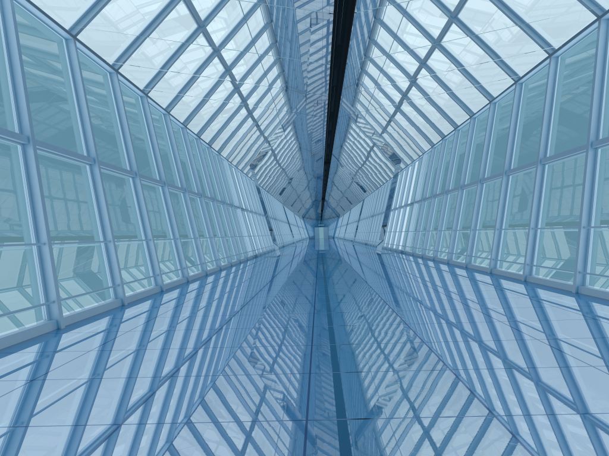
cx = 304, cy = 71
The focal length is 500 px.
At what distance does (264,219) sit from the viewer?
23.9 m

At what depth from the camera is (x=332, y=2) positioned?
19.5 feet

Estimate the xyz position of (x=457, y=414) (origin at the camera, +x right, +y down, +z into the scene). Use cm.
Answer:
(83, 187, 274)

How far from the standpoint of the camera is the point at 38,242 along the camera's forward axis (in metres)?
6.11

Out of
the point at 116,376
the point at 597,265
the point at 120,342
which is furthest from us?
the point at 597,265

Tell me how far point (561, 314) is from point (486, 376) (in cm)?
298

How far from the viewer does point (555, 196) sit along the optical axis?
2927 cm

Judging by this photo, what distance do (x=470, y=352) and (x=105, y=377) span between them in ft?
9.29

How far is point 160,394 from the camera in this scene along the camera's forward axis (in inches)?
128

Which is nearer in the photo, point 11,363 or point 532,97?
point 11,363

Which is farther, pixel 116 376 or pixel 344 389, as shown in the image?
pixel 116 376

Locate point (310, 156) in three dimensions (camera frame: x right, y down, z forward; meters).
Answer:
(0.21, 3.12, 18.46)

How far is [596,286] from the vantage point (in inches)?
1133

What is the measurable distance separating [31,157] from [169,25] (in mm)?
2601

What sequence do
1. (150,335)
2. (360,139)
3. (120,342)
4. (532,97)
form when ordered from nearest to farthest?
(120,342) → (150,335) → (360,139) → (532,97)

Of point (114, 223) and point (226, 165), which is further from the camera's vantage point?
point (114, 223)

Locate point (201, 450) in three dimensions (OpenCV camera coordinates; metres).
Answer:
(-0.49, 1.79, 2.38)

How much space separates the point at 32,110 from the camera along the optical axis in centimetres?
3681

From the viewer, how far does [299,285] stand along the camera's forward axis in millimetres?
9920

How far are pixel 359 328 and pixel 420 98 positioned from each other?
7.41m

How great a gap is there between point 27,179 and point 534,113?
3260 centimetres

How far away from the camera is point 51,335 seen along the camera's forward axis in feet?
17.8

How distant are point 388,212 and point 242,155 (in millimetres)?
8114
